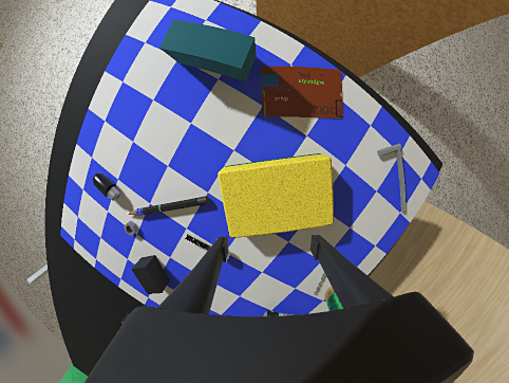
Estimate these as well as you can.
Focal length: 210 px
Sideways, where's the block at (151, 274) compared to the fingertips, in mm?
Left: 139 mm
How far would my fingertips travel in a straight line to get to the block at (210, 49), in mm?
157 mm
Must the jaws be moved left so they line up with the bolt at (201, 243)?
Yep
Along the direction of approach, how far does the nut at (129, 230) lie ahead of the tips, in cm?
9.6 cm
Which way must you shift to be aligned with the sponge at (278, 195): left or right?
Right
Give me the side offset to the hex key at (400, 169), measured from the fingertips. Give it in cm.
Right: 16.3 cm
